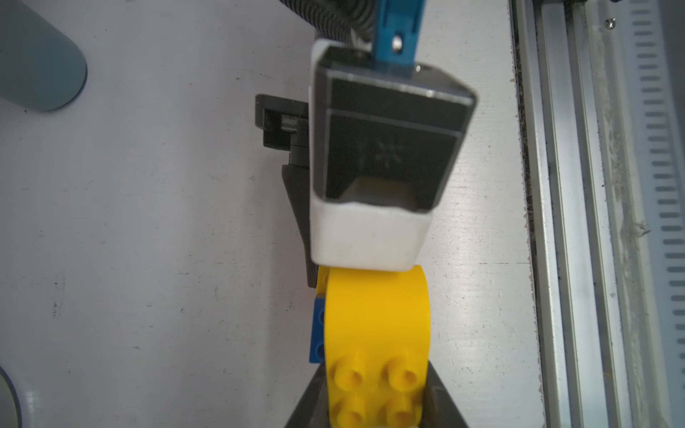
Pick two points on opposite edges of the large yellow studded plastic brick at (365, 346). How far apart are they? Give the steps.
Physical span ≈ 3.2 cm
Edge pixels: (324, 346), (429, 346)
Apparent span = 429 - 324 = 105 px
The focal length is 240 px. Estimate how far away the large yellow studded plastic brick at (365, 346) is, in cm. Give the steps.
Depth = focal length × physical span / apparent span = 240 × 3.2 / 105 = 7.3 cm
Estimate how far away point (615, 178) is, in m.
0.214
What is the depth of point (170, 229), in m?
0.213
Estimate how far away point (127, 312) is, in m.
0.206
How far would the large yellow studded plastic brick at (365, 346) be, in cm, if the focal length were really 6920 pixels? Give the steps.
Depth = focal length × physical span / apparent span = 6920 × 3.2 / 105 = 210.9 cm
